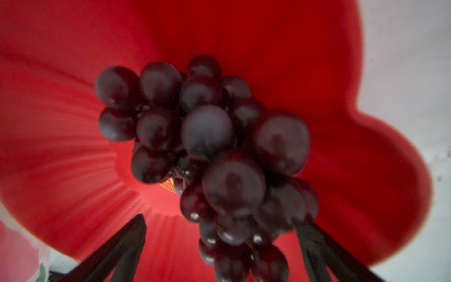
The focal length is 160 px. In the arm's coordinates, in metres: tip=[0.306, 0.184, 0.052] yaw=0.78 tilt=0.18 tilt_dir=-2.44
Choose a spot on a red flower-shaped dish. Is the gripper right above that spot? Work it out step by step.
Red flower-shaped dish: pixel (44, 46)
Going straight down, the gripper lands at: (221, 225)
Error right in the image: about -0.095 m
Error up in the image: about 0.090 m
Image right, in the arm's axes = (cos(yaw), sin(yaw)) = (cos(0.78), sin(0.78)) = (0.711, 0.703)
Image up, in the arm's axes = (-sin(yaw), cos(yaw)) = (-0.703, 0.711)
Move = error right * image right + error up * image up = -0.095 * (0.711, 0.703) + 0.090 * (-0.703, 0.711) = (-0.131, -0.003) m
New position = tip + move = (0.306, 0.184) + (-0.131, -0.003) = (0.175, 0.181) m
Length of the move = sqrt((-0.131)^2 + (-0.003)^2) = 0.131 m
Lined up (within 0.02 m)? 0.131 >= 0.02, so no
